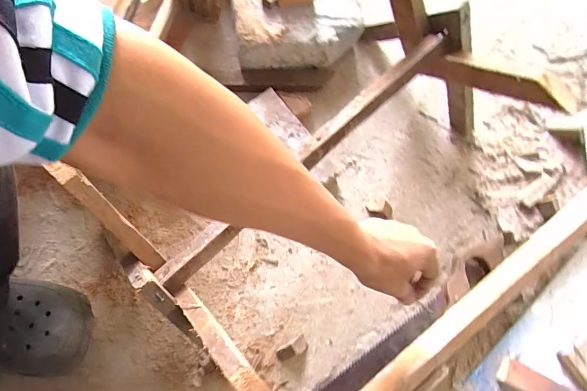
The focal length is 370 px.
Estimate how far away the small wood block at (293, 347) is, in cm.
49.4
